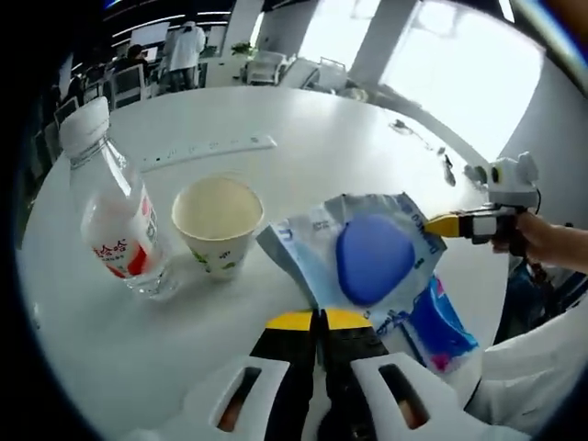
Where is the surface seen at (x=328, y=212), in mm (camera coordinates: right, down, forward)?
(13, -12, 164)

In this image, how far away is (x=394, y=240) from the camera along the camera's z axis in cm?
18.6

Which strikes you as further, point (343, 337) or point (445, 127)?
point (445, 127)

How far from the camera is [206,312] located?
0.152 meters

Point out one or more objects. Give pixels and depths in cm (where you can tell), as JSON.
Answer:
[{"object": "paper cup", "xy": [219, 220], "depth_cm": 16.2}, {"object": "long white strip", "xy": [211, 149], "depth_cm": 30.7}, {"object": "white table", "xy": [349, 138], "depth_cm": 50.8}, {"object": "water bottle", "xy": [115, 220]}]

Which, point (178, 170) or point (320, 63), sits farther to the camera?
point (320, 63)

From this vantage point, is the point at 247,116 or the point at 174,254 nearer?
the point at 174,254

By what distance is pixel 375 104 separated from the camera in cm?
174.4

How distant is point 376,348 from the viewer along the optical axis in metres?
0.065

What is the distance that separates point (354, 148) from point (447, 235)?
34.7cm

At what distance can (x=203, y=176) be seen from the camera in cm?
26.0

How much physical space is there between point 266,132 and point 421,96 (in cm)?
228.7

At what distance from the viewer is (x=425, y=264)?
0.197m

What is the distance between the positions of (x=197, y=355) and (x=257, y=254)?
127 millimetres

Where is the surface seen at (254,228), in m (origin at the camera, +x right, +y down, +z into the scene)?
(-0.042, 0.001, 0.135)

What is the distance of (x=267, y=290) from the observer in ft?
0.611

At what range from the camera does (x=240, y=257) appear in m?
0.158

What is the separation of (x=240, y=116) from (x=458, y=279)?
623 mm
